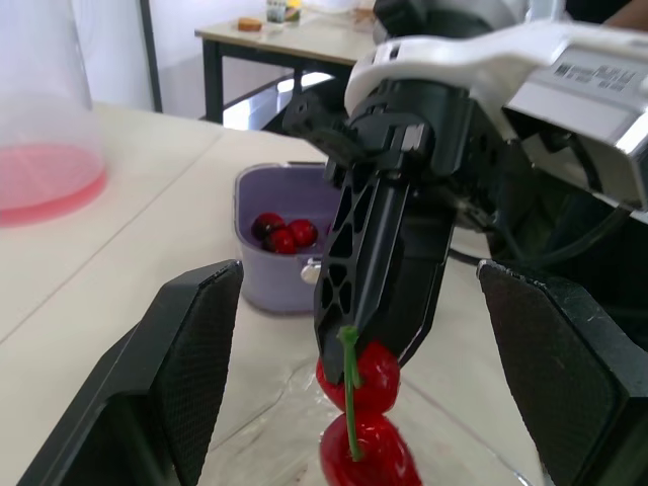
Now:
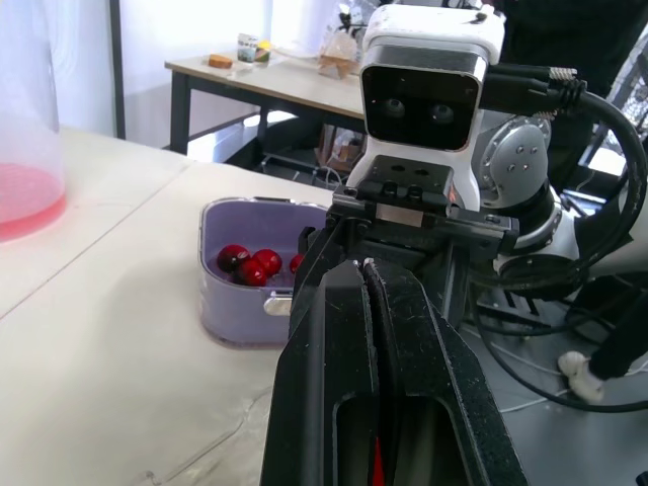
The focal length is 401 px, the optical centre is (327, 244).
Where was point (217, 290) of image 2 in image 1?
[252, 259]
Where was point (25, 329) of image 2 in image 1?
[75, 303]
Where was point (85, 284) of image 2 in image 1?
[128, 257]
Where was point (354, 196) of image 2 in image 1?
moved
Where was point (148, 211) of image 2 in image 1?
[184, 182]
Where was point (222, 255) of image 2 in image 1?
[257, 224]
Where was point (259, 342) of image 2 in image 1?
[299, 311]
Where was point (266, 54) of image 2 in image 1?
[296, 12]
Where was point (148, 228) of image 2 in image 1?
[185, 200]
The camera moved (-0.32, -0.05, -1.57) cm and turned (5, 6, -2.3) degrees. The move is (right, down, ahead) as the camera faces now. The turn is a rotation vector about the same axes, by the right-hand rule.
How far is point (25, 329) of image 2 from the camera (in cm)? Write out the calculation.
Same point in image 1: (75, 303)
Lens distortion: small
Without the rotation = (75, 303) rotated by (-5, -6, 2.3) degrees = (4, 333)
Shift in x = 4 - 25 = -21 px
Pixels from centre = 4 - 327 = -323 px
Depth = (focal length * move right - pixels from centre * move ahead) / shift = (401 * (-0.32) - (-323) * (-1.57)) / (-21) = (-128.32 - 507.11) / (-21) = -635.43 / (-21) = 30.3 cm
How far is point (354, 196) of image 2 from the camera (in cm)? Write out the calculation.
Same point in image 1: it moved, so can't triangulate
Depth ≈ 15.7 cm
